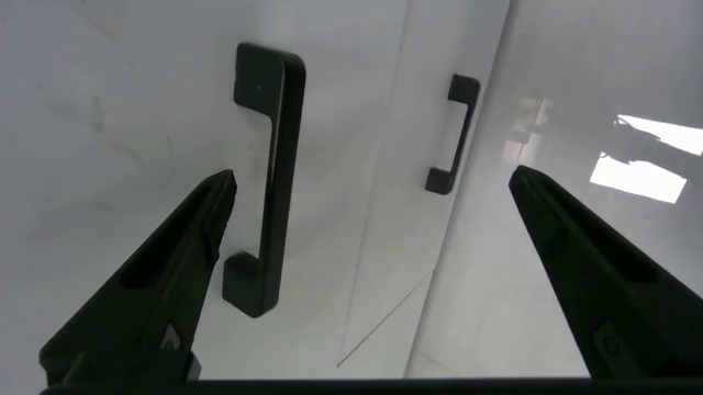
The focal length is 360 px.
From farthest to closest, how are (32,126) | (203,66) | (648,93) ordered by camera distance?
1. (648,93)
2. (203,66)
3. (32,126)

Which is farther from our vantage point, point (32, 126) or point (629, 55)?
point (629, 55)

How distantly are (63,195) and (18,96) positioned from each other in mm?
24

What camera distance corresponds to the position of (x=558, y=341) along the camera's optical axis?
49.8 centimetres

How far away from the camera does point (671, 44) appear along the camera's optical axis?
377 millimetres

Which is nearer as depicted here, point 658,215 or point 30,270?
point 30,270

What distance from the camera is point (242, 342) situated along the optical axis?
18.4cm

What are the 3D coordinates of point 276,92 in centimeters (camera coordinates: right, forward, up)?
(-2.4, 11.3, 3.5)

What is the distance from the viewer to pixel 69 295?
0.324 ft

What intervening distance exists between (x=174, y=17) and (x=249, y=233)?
8.0cm

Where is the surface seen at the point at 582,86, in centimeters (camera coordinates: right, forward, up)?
(27.0, 42.3, 13.8)

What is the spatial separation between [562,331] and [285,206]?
50.6 cm

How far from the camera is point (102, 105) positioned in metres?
0.09

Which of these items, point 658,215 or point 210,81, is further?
point 658,215

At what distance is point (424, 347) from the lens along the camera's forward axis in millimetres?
614

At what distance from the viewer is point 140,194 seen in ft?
0.34

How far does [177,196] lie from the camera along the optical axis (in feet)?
0.37

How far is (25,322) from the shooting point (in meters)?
0.09

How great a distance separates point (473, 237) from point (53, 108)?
51.2 cm

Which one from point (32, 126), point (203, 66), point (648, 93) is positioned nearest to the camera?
point (32, 126)

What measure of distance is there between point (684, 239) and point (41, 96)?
550 millimetres

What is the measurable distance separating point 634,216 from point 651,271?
0.43 meters

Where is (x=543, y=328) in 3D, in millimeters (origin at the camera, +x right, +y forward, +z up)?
(266, 505, -175)
